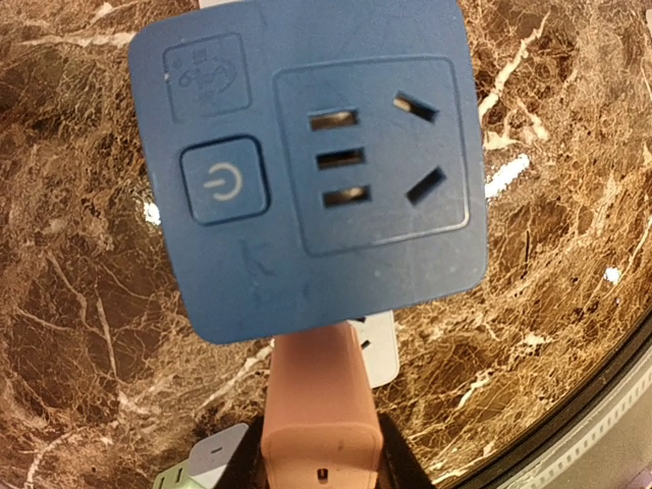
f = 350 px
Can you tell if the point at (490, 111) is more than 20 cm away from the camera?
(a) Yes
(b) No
b
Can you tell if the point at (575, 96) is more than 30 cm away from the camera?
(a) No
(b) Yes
a
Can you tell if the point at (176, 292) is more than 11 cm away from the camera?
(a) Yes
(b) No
a
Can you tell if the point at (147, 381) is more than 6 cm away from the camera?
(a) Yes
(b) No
a
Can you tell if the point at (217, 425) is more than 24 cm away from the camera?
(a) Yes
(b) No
b
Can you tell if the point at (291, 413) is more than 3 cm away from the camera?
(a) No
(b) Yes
b
